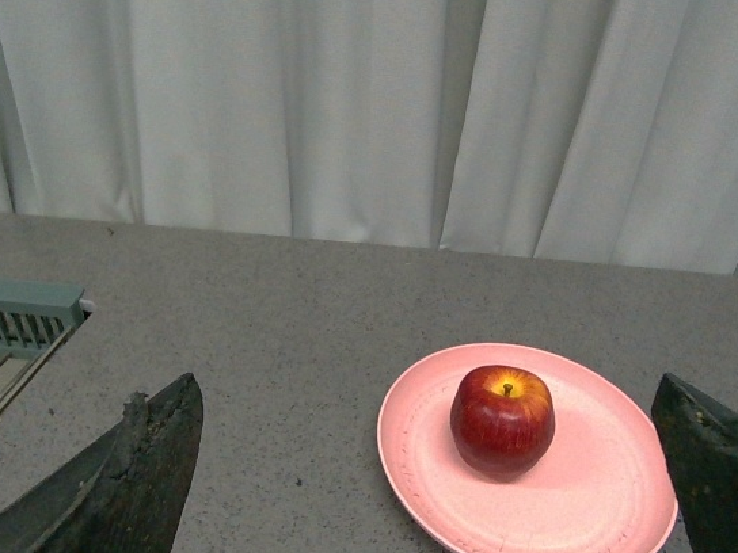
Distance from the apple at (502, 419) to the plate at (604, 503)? 11 centimeters
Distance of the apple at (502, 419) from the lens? 37 centimeters
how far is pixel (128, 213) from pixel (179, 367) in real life 36 centimeters
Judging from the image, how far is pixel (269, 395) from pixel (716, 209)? 58 centimeters
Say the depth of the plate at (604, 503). 39 centimeters
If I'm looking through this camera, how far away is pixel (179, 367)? 51 centimeters
